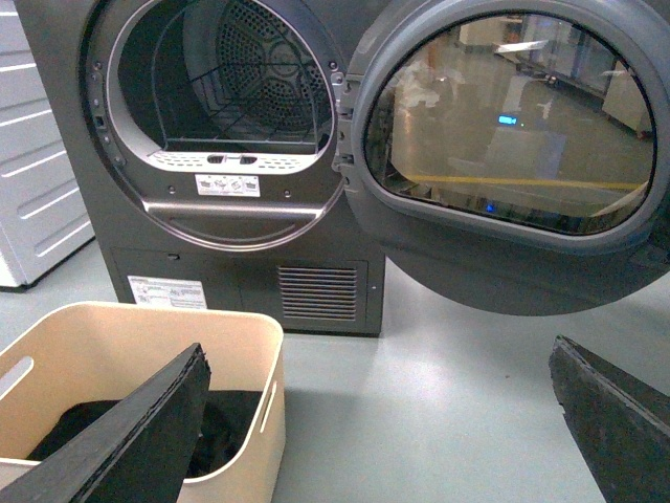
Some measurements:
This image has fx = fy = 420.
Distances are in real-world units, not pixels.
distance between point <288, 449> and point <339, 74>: 23.5 inches
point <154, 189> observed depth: 30.8 inches
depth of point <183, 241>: 32.2 inches
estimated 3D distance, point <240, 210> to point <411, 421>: 19.3 inches
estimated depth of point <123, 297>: 36.0 inches
